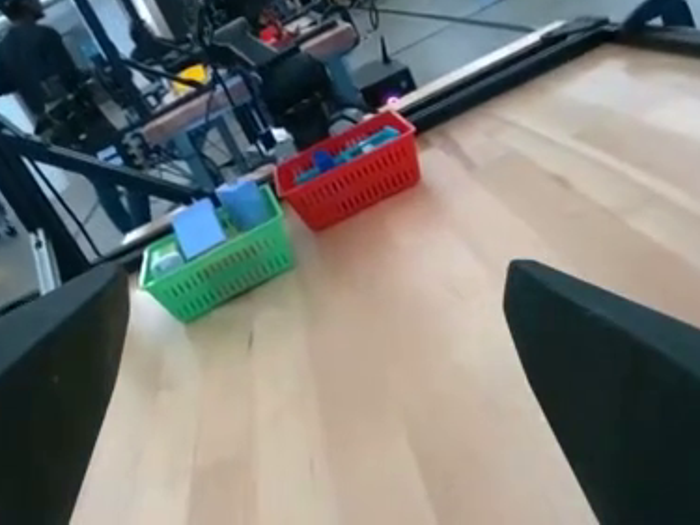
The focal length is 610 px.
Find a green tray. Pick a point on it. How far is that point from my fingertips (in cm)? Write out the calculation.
Where the fingertips would meet: at (326, 288), depth ≈ 10.9 cm
Green tray: at (252, 256), depth ≈ 57.5 cm
Ahead = object depth − fingertip depth = 57.5 − 10.9 = 46.6 cm
Right of the fingertips ≈ -2.4 cm
Down from the fingertips ≈ 4.9 cm
Total distance = √(ahead² + right² + down²) = √(46.6² + (-2.4)² + 4.9²) = 46.9 cm
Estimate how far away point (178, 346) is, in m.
0.56
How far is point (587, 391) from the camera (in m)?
0.09
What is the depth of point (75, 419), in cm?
8.5
